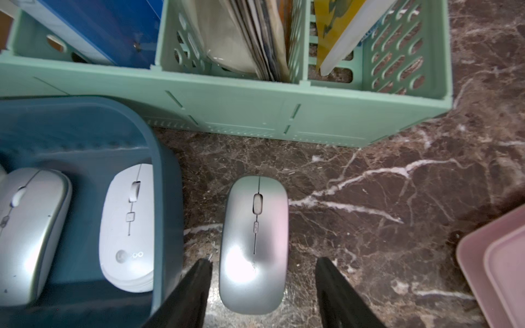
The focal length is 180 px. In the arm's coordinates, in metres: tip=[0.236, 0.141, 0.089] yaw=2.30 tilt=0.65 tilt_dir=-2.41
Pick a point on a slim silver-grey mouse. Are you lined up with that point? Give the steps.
Slim silver-grey mouse: at (254, 248)
Where the gripper would land, going straight down: (261, 244)
Gap right in the picture ≈ -0.007 m
Gap up in the picture ≈ -0.003 m
Picture right, in the arm's axes = (cos(yaw), sin(yaw)) = (cos(2.30), sin(2.30)) = (-0.666, 0.746)
Picture up, in the arm's axes = (-sin(yaw), cos(yaw)) = (-0.746, -0.666)
Move = gap right * picture right + gap up * picture up = -0.007 * (-0.666, 0.746) + (-0.003) * (-0.746, -0.666) = (0.007, -0.003) m
Target = tip + move = (0.236, 0.141) + (0.007, -0.003) = (0.243, 0.138) m
Length of the move = sqrt(0.007^2 + (-0.003)^2) = 0.008 m
Lined up (within 0.02 m)? 0.008 < 0.02, so yes
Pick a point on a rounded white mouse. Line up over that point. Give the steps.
Rounded white mouse: at (126, 239)
Where the gripper would land, going straight down: (261, 244)
Gap right in the picture ≈ -0.104 m
Gap up in the picture ≈ 0.005 m
Picture right, in the arm's axes = (cos(yaw), sin(yaw)) = (cos(2.30), sin(2.30)) = (-0.666, 0.746)
Picture up, in the arm's axes = (-sin(yaw), cos(yaw)) = (-0.746, -0.666)
Move = gap right * picture right + gap up * picture up = -0.104 * (-0.666, 0.746) + 0.005 * (-0.746, -0.666) = (0.066, -0.081) m
Target = tip + move = (0.236, 0.141) + (0.066, -0.081) = (0.302, 0.060) m
Length of the move = sqrt(0.066^2 + (-0.081)^2) = 0.104 m
Lined up already (within 0.02 m)? 0.104 >= 0.02, so no
